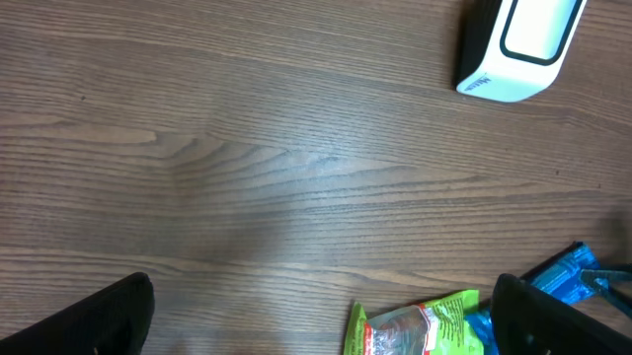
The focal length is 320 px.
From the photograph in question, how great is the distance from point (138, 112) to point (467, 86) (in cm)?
35.2

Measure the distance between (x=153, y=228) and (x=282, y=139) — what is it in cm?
15.7

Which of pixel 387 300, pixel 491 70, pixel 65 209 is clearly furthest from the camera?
pixel 387 300

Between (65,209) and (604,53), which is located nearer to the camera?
(65,209)

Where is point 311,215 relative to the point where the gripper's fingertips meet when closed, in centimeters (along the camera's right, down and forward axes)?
(-0.6, 0.6, 25.1)

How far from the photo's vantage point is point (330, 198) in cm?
35.1

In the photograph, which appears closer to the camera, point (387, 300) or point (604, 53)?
point (387, 300)

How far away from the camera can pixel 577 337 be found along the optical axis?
0.204 feet

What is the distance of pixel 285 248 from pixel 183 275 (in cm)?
10.6

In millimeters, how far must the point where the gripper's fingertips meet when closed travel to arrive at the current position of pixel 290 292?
263

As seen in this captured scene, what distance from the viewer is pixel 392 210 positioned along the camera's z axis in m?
0.364

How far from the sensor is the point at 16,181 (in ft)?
0.966

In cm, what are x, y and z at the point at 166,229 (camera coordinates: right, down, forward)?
(-15.1, 5.1, 31.9)

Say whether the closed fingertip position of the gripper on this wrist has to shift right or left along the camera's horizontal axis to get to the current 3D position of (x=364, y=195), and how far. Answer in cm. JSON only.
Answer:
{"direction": "right", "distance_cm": 5.3}

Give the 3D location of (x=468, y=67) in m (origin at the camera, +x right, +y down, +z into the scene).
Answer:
(0.165, -0.122, 0.351)

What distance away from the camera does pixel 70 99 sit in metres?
0.304

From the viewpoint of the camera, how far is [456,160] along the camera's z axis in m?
0.380

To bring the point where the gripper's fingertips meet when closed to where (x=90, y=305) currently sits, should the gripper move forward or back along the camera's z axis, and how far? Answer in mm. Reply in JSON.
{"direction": "back", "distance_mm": 23}

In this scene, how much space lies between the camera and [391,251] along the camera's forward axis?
36.3 cm

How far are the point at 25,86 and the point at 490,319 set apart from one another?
404 mm

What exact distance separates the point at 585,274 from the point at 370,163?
0.995ft

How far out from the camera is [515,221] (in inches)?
15.54

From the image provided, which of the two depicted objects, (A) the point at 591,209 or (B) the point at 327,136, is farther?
(A) the point at 591,209

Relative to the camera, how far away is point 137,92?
31.5 cm

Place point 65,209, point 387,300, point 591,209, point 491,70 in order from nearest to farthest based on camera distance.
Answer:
point 65,209 < point 491,70 < point 387,300 < point 591,209

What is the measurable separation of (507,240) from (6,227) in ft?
1.738

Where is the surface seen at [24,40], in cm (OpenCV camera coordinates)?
(-27.5, -12.9, 29.7)
